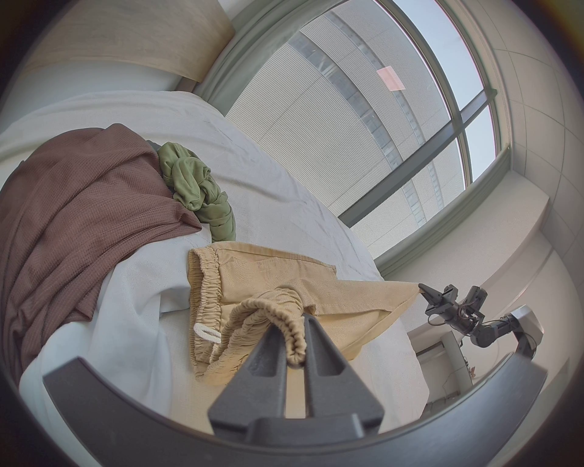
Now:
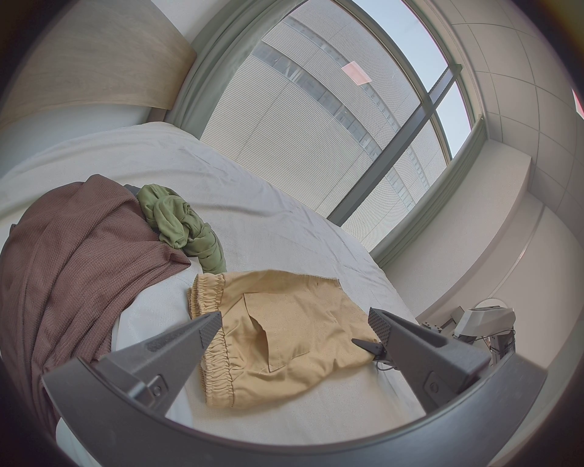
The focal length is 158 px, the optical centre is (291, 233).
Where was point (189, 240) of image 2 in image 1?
[203, 205]
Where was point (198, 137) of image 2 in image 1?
[224, 114]
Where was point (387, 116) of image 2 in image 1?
[414, 127]
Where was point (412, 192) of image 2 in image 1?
[425, 208]
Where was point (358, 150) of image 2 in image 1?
[379, 157]
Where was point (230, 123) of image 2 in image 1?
[258, 105]
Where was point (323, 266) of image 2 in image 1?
[329, 261]
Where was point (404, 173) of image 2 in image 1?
[421, 188]
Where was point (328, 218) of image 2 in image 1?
[339, 217]
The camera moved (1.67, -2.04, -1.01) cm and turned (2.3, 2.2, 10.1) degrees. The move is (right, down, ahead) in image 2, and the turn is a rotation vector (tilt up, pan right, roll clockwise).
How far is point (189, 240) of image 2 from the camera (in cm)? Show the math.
Same point in image 1: (203, 205)
Lens distortion: too large to triangulate
Depth by eye ≈ 22.2 cm
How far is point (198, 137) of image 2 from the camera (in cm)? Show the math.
Same point in image 1: (224, 114)
Lens distortion: too large to triangulate
Depth by eye ≈ 83.0 cm
